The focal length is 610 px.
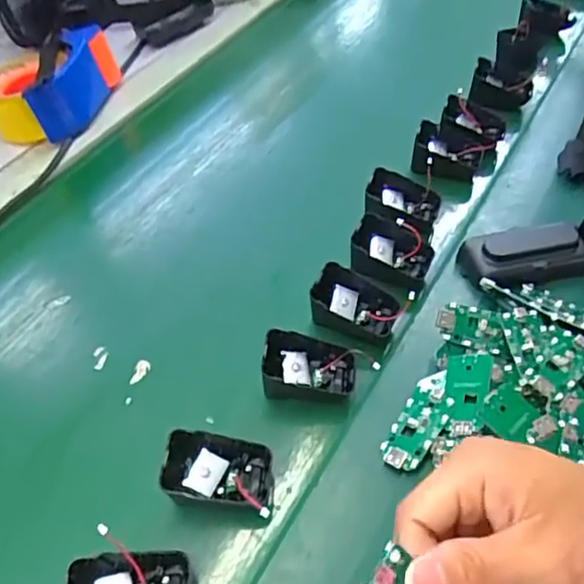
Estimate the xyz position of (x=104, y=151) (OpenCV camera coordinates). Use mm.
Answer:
(-218, -163, 722)

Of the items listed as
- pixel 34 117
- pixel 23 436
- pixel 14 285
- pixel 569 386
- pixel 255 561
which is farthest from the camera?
pixel 34 117

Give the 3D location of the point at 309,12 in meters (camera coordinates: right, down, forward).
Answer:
(0.029, -0.435, 0.959)

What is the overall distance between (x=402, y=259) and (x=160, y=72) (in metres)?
0.52

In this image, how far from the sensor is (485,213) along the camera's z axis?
0.57m

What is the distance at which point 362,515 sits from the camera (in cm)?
38.9

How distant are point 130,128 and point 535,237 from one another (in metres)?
0.56

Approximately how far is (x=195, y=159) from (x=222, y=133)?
0.05m

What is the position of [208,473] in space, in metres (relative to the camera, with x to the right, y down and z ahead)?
(-0.054, 0.119, 0.397)

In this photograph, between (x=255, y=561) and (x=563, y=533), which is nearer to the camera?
(x=563, y=533)

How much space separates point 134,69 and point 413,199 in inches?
18.76

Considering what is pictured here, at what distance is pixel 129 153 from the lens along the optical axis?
2.704 ft

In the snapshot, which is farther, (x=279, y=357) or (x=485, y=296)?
(x=485, y=296)

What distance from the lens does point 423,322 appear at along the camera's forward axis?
0.48m

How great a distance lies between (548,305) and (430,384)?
12.0 centimetres

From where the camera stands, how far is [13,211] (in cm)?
61.1

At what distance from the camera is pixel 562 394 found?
40.7 cm

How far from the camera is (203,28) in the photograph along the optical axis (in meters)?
0.85

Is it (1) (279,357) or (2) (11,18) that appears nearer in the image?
(1) (279,357)

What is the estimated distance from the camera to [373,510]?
391 millimetres

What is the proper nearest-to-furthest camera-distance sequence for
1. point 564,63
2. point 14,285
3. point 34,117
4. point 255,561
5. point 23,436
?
1. point 255,561
2. point 23,436
3. point 14,285
4. point 34,117
5. point 564,63

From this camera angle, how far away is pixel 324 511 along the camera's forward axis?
390 mm
